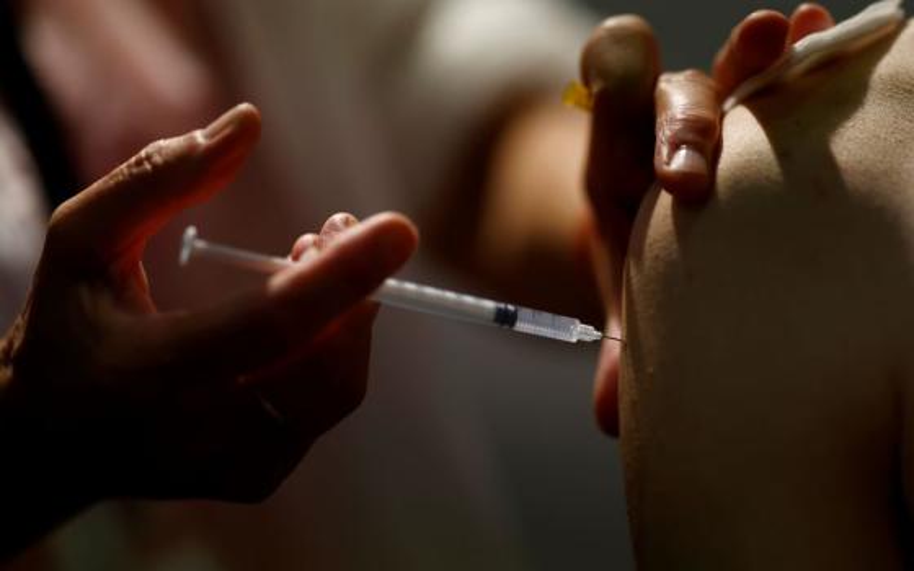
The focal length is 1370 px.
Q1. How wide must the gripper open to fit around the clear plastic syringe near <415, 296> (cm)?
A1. I'd say 0.6 centimetres.

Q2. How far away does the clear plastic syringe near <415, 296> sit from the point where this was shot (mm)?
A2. It's roughly 342 millimetres from the lens.

